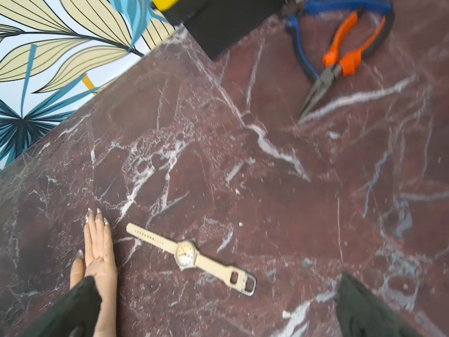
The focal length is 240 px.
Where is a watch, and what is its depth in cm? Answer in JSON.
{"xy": [186, 254], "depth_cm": 32.9}
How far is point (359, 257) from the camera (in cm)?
24.2
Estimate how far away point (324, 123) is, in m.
0.303
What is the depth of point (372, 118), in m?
0.279
